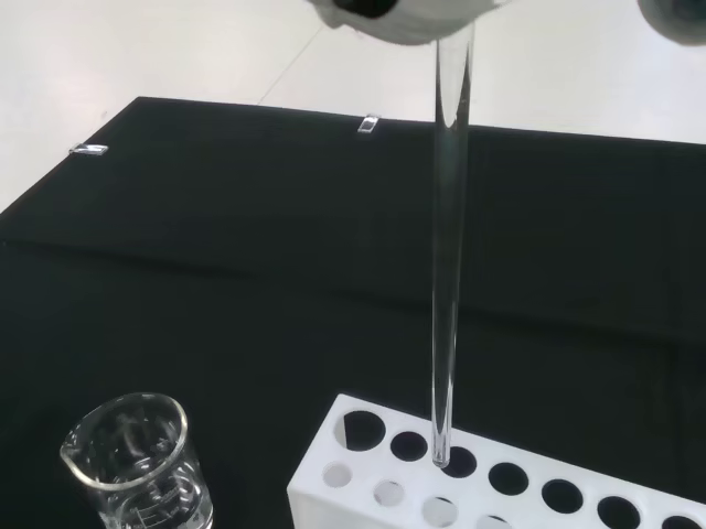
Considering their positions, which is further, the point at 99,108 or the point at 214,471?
the point at 99,108

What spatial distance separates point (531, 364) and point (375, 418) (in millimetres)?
186

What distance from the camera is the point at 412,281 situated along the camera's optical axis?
0.63 metres

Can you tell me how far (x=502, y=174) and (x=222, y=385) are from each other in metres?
0.41

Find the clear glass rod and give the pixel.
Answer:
(448,265)

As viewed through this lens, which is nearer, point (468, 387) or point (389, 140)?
point (468, 387)

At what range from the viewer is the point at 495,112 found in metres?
0.88

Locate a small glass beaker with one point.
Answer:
(137,472)

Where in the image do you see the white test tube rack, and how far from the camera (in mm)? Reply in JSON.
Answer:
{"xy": [519, 492], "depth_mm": 374}

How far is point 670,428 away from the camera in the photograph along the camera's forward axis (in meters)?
0.49

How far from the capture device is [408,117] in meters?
0.89

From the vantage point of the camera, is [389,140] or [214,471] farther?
[389,140]

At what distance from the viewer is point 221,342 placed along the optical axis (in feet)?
1.92

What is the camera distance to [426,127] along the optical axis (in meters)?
0.87

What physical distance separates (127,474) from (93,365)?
158mm

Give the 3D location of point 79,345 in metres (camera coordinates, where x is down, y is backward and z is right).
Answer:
(0.070, -0.590, -0.240)

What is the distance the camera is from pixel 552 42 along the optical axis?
1.05 metres

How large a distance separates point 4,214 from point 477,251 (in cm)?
52.1

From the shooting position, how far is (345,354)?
1.852 ft

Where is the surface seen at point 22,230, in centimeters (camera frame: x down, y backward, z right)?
(-3.7, -73.1, -35.9)
